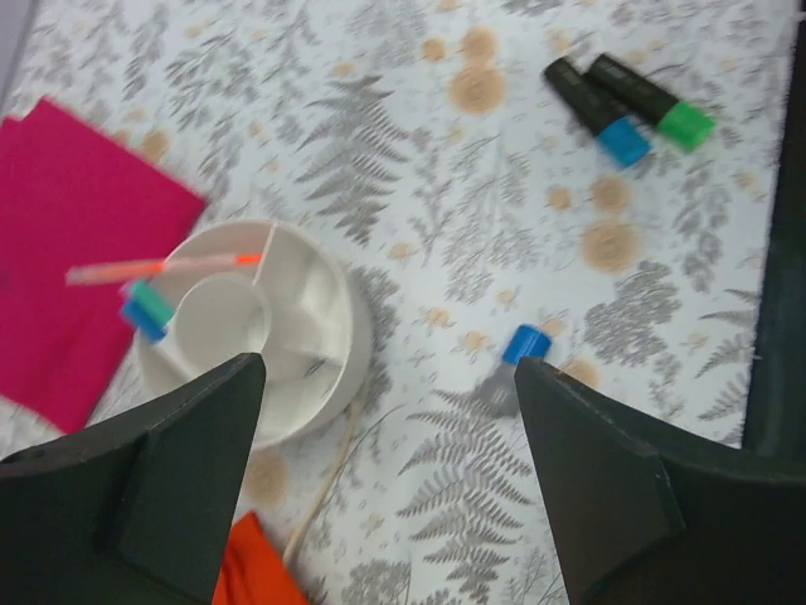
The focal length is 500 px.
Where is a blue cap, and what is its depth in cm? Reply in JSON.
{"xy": [530, 343], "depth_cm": 34.9}
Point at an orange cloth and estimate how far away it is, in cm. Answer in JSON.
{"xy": [253, 579], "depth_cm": 35.3}
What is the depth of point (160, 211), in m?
0.428
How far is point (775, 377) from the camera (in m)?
0.343
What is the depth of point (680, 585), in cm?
7.0
